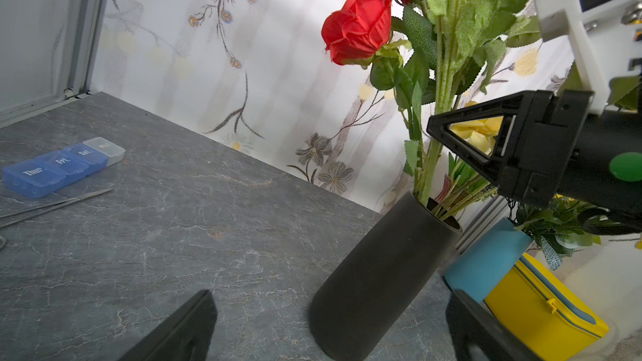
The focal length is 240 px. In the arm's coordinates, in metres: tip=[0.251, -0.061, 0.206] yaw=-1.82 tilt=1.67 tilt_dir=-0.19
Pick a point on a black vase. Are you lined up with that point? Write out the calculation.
Black vase: at (380, 281)
Spot straight below the gripper: below the image
Gap right in the image: about 0.110 m
Gap up in the image: about 0.128 m
Image right, in the arm's axes = (cos(yaw), sin(yaw)) = (cos(-1.82), sin(-1.82)) = (-0.247, -0.969)
Image up, in the arm's axes = (-sin(yaw), cos(yaw)) = (0.969, -0.247)
Move = gap right * image right + gap up * image up = 0.110 * (-0.247, -0.969) + 0.128 * (0.969, -0.247) = (0.097, -0.138) m
New position = tip + move = (0.251, -0.061) + (0.097, -0.138) = (0.348, -0.199) m
Distance to move = sqrt(0.097^2 + (-0.138)^2) = 0.169 m
Lined up (within 0.02 m)? 0.169 >= 0.02, so no
